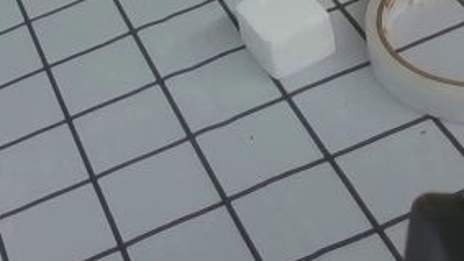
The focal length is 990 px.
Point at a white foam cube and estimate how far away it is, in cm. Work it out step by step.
Pixel: (286, 27)
Opposite edges: (247, 47), (323, 9)
Apparent size = √((323 − 247)² + (47 − 9)²) = 85 px
Physical size ≈ 4.0 cm
Distance from the camera = focal length × physical size ÷ apparent size = 990 × 4.0 ÷ 85 = 46.6 cm
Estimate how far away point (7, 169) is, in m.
0.464
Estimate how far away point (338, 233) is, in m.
0.395
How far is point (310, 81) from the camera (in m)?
0.456
